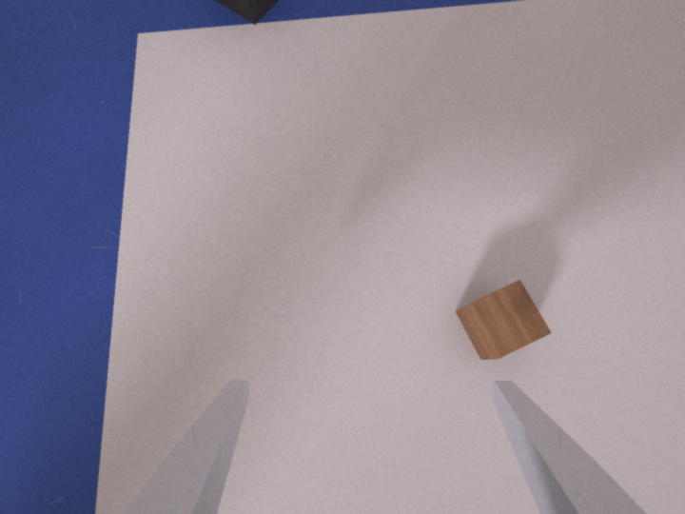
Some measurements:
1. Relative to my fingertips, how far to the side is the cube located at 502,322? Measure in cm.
6 centimetres to the right.
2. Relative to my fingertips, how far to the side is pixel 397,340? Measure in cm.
2 centimetres to the right.
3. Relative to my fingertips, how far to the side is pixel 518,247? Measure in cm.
8 centimetres to the right.
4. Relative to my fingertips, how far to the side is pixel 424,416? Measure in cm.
3 centimetres to the right.
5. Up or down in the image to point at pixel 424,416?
Down.
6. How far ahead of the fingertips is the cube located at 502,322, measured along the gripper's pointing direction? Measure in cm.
About 3 centimetres.
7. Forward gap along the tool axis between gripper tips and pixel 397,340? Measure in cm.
About 5 centimetres.
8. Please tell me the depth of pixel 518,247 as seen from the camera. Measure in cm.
About 22 centimetres.
